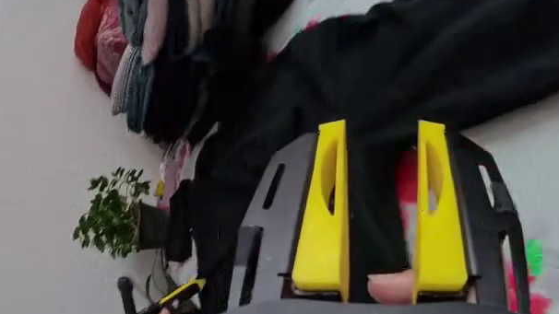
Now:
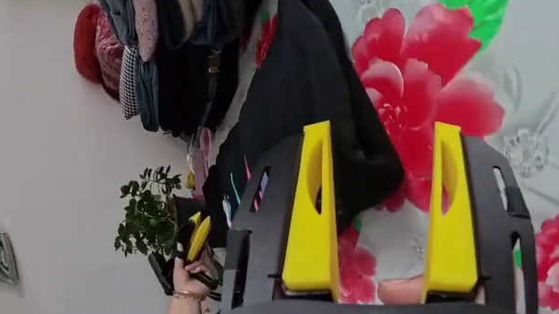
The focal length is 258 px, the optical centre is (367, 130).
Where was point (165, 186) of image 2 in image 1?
[134, 189]
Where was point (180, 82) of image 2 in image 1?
[172, 92]
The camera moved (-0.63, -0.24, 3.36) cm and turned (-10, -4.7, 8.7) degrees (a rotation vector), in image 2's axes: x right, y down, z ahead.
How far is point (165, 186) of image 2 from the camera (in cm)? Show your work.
Same point in image 1: (134, 189)
Lens distortion: too large to triangulate
Depth ≈ 85.4 cm
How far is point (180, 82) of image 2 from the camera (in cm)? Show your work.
Same point in image 1: (172, 92)
Lens distortion: too large to triangulate
Depth ≈ 58.0 cm
